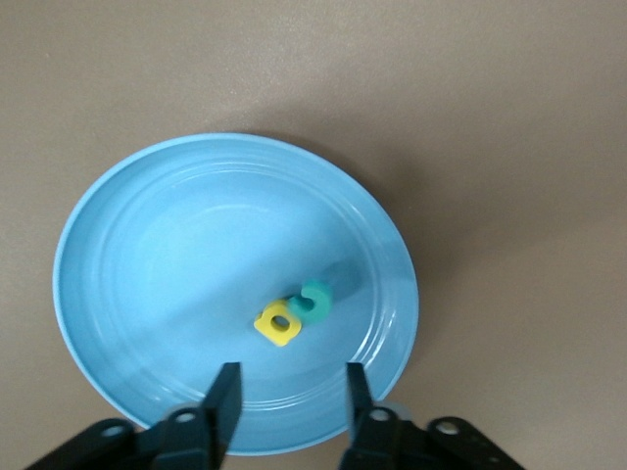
* **distance from camera to the spot at (x=487, y=259):** 0.222 m.
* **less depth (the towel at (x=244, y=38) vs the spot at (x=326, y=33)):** Towel not visible.
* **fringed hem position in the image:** No fringed hem in view.
* **blue plate in frame:** Yes.
